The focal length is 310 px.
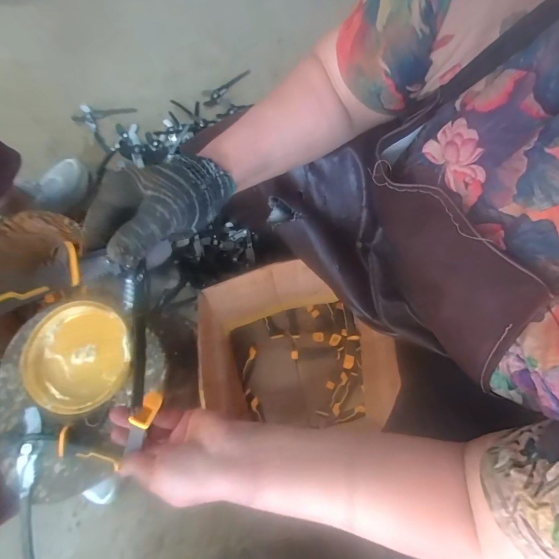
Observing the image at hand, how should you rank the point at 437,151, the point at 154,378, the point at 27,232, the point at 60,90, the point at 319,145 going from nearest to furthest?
1. the point at 437,151
2. the point at 319,145
3. the point at 154,378
4. the point at 27,232
5. the point at 60,90

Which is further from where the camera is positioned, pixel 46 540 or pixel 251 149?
pixel 46 540

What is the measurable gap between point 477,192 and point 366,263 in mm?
214

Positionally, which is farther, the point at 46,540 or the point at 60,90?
the point at 60,90

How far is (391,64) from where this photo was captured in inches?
9.87

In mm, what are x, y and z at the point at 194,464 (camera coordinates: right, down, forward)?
(-69, 151, 257)

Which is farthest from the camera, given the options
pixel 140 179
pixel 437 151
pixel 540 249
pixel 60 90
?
pixel 60 90

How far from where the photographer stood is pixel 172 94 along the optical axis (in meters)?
0.899

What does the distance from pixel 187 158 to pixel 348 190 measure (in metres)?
0.220

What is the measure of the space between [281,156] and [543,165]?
0.216 meters

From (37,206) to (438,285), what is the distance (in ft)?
2.715

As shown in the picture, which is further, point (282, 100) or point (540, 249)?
point (282, 100)

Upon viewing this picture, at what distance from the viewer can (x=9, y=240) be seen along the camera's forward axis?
25.20 inches

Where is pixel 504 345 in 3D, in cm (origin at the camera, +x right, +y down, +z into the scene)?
(15.9, 4.6, 22.2)

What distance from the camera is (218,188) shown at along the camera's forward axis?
0.938 feet

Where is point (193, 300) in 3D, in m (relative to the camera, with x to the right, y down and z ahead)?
(-0.198, 0.049, 0.724)

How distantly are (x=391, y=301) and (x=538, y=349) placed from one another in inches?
8.70

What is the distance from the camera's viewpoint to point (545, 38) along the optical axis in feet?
0.532

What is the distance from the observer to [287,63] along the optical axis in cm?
94.4

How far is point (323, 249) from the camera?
16.30 inches

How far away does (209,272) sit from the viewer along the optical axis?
70.1cm

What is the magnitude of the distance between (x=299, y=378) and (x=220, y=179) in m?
0.500

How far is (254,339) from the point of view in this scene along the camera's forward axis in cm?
67.8
